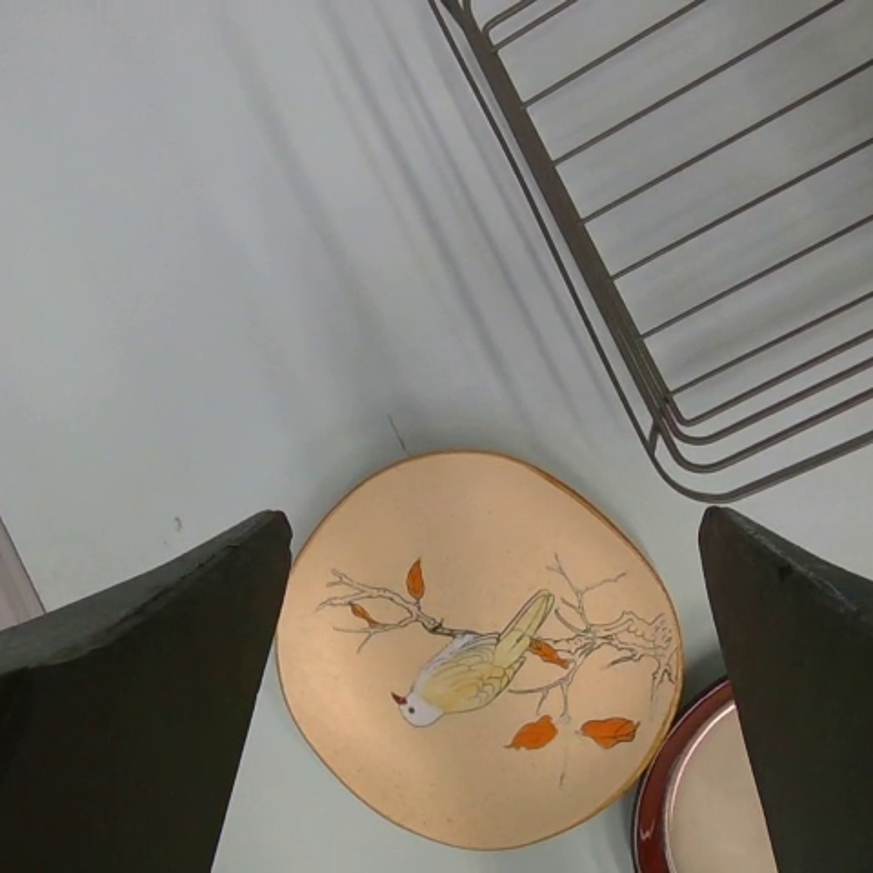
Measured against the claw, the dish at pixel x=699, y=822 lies right.
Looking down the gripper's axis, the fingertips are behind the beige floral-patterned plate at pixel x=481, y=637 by 7.6 centimeters.
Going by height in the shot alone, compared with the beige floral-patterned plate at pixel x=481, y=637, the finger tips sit higher.
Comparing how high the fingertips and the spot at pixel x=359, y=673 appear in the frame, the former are higher.
